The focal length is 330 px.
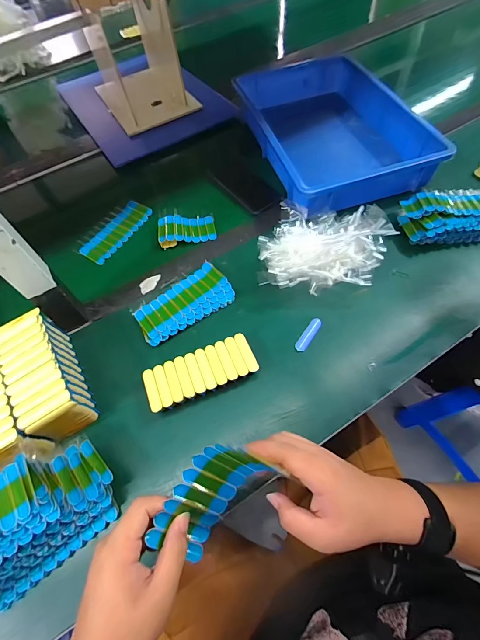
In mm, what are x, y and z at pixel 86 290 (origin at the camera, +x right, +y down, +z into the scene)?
(-266, -52, 566)

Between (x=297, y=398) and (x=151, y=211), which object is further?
(x=151, y=211)

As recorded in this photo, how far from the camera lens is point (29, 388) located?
0.400 metres

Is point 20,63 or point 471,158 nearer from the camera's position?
point 471,158

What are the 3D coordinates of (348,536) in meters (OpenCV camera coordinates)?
(0.094, 0.188, 0.284)

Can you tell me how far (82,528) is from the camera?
1.248ft

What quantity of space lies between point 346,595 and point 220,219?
60.4 centimetres

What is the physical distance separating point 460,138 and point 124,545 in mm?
1188

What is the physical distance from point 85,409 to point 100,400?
0.142 feet

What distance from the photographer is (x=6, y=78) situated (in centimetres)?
102.9

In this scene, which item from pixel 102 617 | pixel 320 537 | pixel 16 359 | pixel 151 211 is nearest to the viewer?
pixel 102 617

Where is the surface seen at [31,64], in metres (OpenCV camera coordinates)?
(-0.687, -0.839, 1.076)

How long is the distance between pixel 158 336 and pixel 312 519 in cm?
32.2

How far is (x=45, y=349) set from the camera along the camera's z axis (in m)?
0.418

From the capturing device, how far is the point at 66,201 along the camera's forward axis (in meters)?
1.290

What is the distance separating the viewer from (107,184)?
50.64 inches

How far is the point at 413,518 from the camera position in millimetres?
307

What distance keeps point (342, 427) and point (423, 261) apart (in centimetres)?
33.1

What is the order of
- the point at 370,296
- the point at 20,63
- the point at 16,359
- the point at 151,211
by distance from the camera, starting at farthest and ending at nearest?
1. the point at 20,63
2. the point at 151,211
3. the point at 370,296
4. the point at 16,359

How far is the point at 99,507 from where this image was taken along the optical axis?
38.3 centimetres

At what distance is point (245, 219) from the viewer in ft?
2.062

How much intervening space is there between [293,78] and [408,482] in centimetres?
90.0
